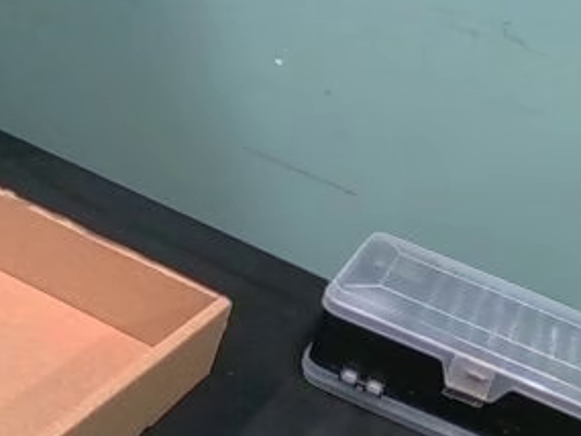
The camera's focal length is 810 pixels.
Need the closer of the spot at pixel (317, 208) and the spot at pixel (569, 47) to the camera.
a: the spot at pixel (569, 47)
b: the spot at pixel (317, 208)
a

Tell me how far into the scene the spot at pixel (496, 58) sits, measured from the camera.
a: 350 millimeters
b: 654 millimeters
b

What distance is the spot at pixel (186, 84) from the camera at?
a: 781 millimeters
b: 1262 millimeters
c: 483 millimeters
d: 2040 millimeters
a

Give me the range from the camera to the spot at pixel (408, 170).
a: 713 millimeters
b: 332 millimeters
a

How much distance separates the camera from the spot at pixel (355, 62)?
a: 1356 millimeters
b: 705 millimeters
b

